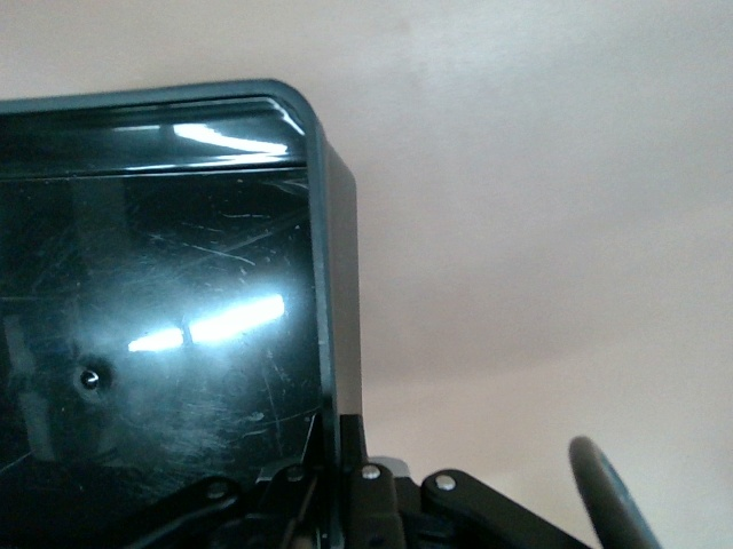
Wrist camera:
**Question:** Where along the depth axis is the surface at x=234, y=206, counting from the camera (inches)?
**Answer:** ~9.0 inches

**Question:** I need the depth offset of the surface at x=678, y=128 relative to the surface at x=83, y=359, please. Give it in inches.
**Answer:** ~3.8 inches

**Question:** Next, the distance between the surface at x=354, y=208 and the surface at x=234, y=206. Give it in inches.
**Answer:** ~2.6 inches

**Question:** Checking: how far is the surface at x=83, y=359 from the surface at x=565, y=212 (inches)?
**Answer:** ~14.6 inches

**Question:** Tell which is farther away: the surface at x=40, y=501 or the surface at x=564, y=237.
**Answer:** the surface at x=564, y=237

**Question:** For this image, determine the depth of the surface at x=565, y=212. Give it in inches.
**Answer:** ~14.8 inches

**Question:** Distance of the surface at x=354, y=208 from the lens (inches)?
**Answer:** ~8.2 inches

